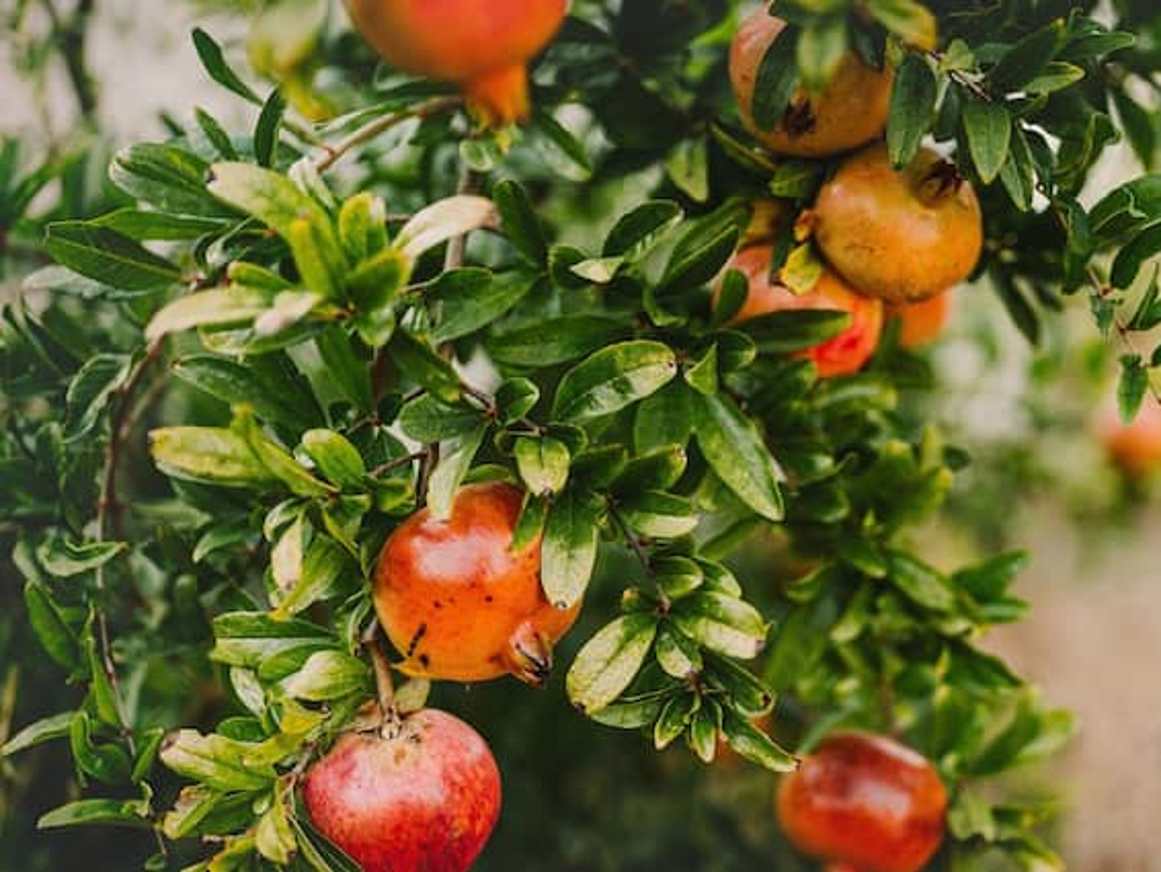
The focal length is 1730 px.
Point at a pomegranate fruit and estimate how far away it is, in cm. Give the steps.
Pixel: (468, 593)
Edge pixels: (421, 509), (534, 684)
Size in the image = sqrt((534 - 421)**2 + (684 - 509)**2) = 208 px
True size ~ 7.7 cm
Distance from the camera = focal length * true size / size in the image = 1730 * 7.7 / 208 = 64.0 cm
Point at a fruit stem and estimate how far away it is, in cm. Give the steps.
Pixel: (384, 686)
Edge pixels: (372, 626), (394, 737)
Size in the image = sqrt((394 - 372)**2 + (737 - 626)**2) = 113 px
True size ~ 4.3 cm
Distance from the camera = focal length * true size / size in the image = 1730 * 4.3 / 113 = 65.8 cm
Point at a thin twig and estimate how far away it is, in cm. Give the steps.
Pixel: (113, 524)
Edge pixels: (130, 754), (158, 339)
Size in the image = sqrt((158 - 130)**2 + (754 - 339)**2) = 416 px
True size ~ 17.9 cm
Distance from the camera = focal length * true size / size in the image = 1730 * 17.9 / 416 = 74.4 cm
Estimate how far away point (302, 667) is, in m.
0.64
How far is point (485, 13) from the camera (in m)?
0.57
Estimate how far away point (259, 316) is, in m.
0.58
